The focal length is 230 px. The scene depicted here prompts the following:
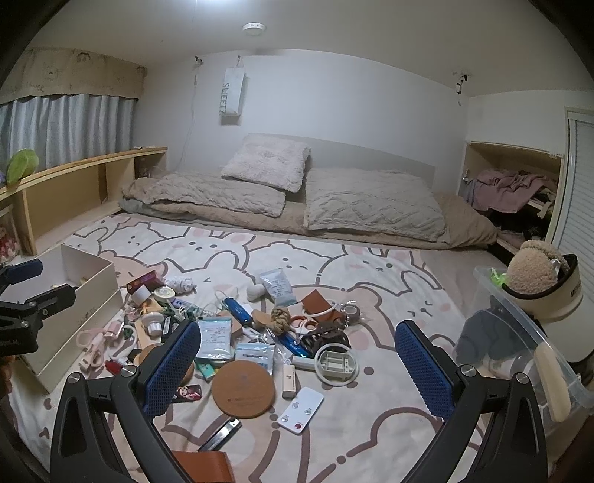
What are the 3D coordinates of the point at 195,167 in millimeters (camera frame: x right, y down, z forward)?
(-655, -562, 1276)

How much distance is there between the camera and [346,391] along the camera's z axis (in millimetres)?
327

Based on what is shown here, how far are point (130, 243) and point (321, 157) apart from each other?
107.0cm

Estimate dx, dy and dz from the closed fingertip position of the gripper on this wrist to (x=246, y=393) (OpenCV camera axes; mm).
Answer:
(-79, 168, 162)

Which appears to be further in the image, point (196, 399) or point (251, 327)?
point (251, 327)

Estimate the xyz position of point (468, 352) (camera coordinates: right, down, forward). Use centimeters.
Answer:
(35.5, 20.1, 35.1)

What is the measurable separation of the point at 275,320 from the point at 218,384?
0.568 ft

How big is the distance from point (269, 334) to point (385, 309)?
0.303 m

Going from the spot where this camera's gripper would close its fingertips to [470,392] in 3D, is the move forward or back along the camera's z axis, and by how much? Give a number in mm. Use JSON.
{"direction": "back", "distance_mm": 80}

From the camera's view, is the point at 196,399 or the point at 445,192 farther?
the point at 445,192

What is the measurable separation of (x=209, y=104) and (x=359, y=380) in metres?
1.499

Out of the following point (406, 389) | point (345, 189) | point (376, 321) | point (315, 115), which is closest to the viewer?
point (406, 389)

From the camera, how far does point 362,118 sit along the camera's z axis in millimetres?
1114

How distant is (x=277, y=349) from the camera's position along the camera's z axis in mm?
383

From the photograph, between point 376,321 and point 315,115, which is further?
point 315,115

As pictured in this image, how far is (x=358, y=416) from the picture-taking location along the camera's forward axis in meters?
0.280

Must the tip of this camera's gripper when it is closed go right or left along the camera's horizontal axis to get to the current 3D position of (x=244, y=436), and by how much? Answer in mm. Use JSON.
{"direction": "left", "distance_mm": 76}

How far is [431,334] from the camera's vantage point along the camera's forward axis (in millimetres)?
451

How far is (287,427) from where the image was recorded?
255 mm

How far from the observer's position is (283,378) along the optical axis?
1.068 ft

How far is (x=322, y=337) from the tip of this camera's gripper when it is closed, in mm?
292

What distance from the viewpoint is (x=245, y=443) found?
22.7cm

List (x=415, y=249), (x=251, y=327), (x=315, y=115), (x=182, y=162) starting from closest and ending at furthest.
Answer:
(x=251, y=327)
(x=415, y=249)
(x=315, y=115)
(x=182, y=162)

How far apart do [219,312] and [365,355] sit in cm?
30.3

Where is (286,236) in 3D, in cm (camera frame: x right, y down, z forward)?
(-4.9, -7.8, 92.3)

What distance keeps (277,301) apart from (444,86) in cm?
160.9

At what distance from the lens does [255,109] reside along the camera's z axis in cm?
111.2
